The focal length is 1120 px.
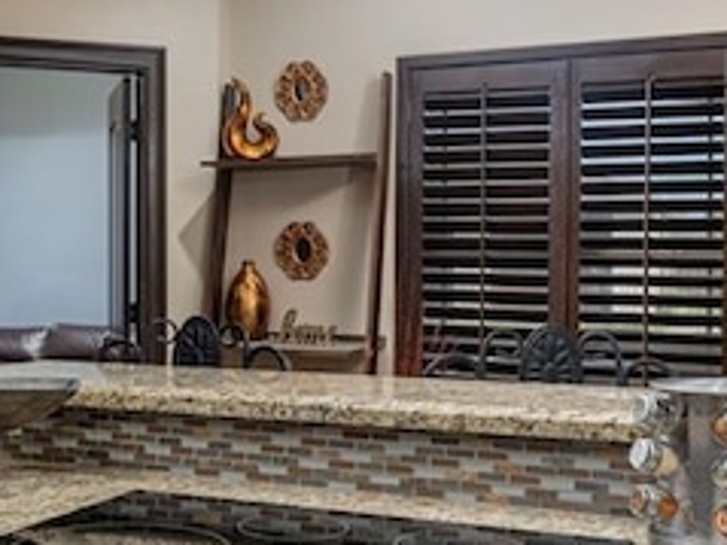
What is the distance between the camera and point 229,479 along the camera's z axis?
74.4 inches

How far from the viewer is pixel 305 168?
4.36 metres

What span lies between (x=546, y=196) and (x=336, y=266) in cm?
86

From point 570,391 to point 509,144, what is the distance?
217 centimetres

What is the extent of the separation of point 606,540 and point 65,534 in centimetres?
74

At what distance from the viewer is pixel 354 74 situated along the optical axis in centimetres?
431

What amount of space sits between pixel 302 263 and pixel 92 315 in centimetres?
261

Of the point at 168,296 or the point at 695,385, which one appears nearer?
the point at 695,385

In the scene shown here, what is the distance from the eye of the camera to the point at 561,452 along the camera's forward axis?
1.74 meters

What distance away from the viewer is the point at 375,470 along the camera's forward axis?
1828 mm

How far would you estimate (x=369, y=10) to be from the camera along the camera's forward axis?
4.28 meters

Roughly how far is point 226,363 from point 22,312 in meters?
2.65

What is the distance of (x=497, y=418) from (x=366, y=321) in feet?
8.60

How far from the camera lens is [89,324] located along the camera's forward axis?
6310 mm

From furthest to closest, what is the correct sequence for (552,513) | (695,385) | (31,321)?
(31,321) → (552,513) → (695,385)

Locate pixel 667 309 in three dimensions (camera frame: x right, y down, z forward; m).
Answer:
(1.01, 0.12, 3.91)

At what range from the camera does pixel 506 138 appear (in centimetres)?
410

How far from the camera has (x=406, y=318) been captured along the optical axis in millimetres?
4237

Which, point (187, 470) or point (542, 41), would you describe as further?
point (542, 41)

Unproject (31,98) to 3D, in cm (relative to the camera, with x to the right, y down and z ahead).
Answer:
(-203, -106, 667)

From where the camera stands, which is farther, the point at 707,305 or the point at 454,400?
the point at 707,305

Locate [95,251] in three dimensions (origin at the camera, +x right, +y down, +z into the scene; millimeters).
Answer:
(-1614, -128, 6623)

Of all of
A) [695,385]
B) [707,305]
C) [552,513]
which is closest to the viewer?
[695,385]
